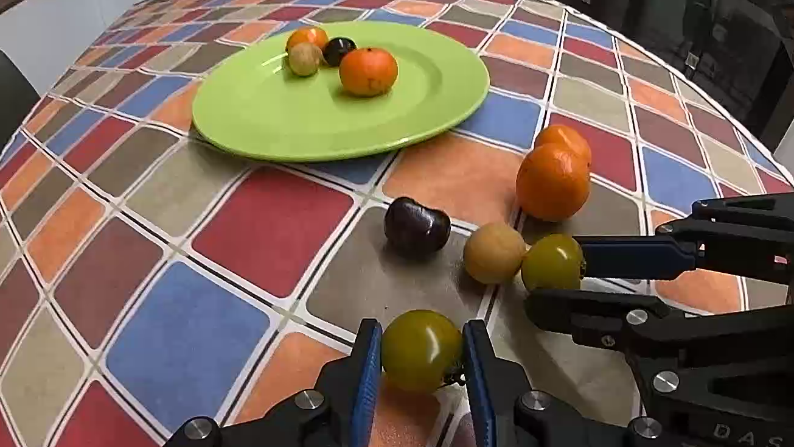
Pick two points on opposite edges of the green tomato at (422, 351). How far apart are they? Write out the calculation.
Real size ~ 2.8 cm
Edges: (422, 309), (422, 393)
Size in the image = 393 - 309 = 84 px
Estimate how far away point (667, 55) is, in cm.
107.0
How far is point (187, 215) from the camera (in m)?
0.179
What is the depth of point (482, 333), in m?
0.111
